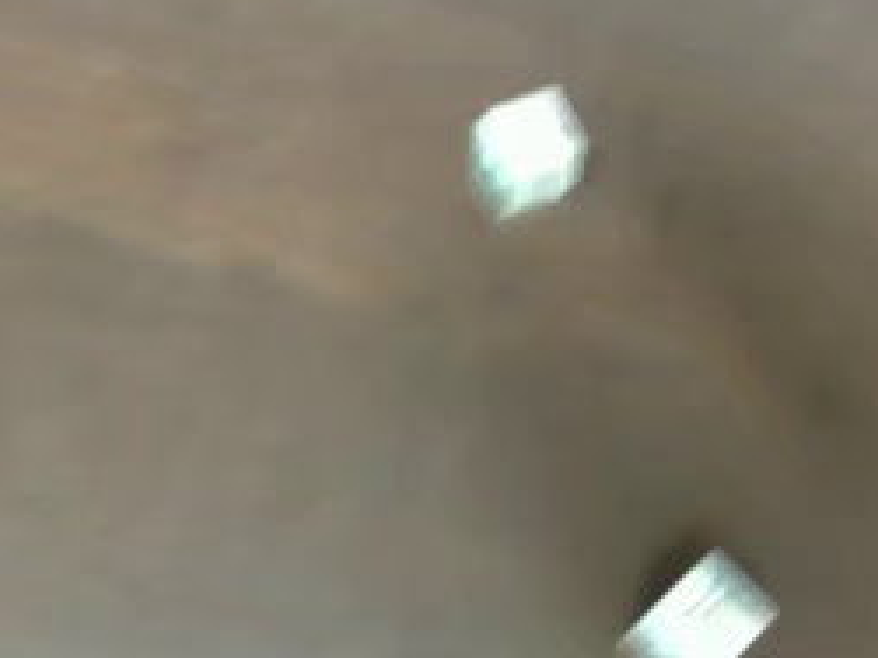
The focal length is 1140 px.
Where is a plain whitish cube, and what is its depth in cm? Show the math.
Pixel: (526, 138)
Edge pixels: (505, 102), (547, 206)
Apparent size = √((547 - 505)² + (206 - 102)²) = 112 px
Physical size ≈ 4.2 cm
Distance = focal length · physical size / apparent size = 1140 · 4.2 / 112 = 42.8 cm
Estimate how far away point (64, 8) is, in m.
0.467
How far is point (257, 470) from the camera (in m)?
0.408
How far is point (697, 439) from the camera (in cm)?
42.4
